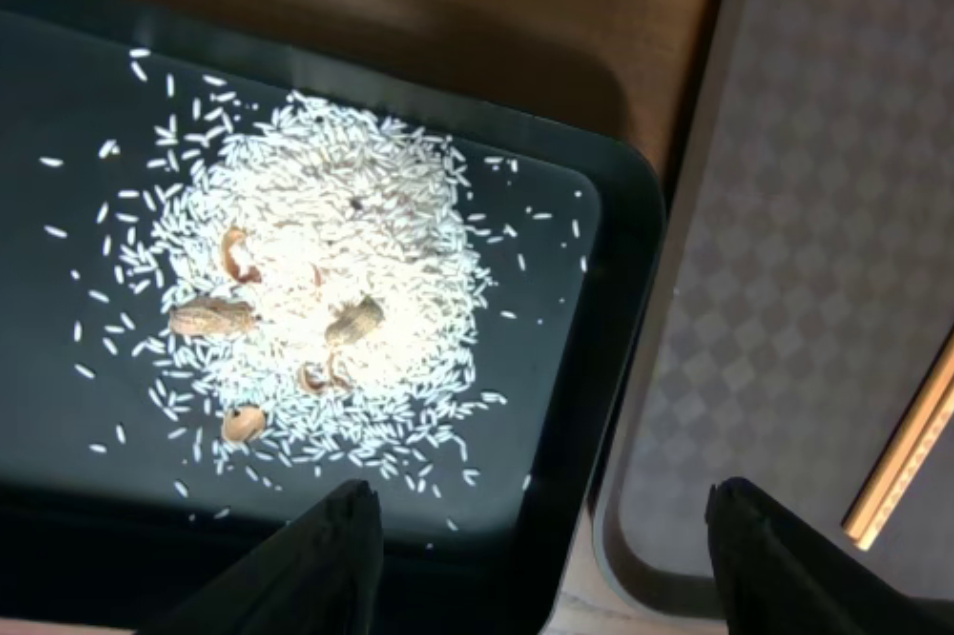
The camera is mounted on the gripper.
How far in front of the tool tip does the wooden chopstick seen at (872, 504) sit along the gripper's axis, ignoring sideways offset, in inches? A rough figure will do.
about 5in
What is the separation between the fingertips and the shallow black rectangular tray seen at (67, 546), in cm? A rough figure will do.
about 21cm
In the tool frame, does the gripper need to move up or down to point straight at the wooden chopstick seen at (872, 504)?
down
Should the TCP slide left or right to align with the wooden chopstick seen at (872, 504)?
right
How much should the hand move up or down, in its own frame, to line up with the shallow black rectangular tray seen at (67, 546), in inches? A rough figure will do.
down: 4in
